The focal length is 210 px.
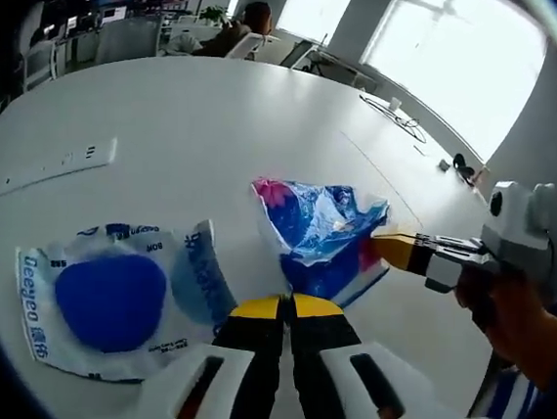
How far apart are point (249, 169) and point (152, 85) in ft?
1.158

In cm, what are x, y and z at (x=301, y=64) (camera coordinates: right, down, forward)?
(29.2, -197.1, 229.0)

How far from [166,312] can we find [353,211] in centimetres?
17.7

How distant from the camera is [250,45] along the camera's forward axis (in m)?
1.178

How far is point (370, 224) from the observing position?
0.170m

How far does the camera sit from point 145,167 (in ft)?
0.688

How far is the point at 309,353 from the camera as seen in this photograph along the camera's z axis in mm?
63

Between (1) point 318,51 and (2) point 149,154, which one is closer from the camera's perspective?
(2) point 149,154

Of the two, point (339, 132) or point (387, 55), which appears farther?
point (387, 55)

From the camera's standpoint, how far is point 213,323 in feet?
0.407

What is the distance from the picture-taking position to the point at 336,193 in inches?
7.09

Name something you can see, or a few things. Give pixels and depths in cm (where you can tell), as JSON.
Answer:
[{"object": "crumpled blue tissue pack", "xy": [324, 235], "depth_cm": 14.8}, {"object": "white-and-blue wipes pack", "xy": [115, 298]}]

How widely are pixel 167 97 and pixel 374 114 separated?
2.566 feet

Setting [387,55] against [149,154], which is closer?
[149,154]

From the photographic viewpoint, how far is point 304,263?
0.127m

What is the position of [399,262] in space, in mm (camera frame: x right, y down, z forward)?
(102, 46, 149)

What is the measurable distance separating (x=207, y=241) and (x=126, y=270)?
0.253ft

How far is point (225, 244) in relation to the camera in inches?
7.41
